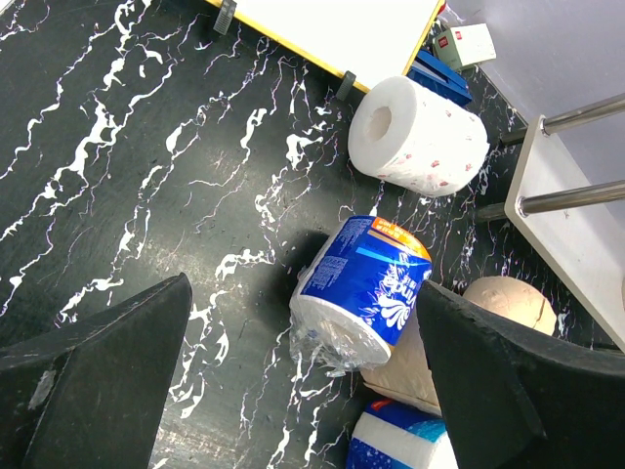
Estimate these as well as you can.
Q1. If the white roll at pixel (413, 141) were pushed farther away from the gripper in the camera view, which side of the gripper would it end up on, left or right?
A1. right

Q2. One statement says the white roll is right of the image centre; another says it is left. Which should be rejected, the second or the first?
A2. the second

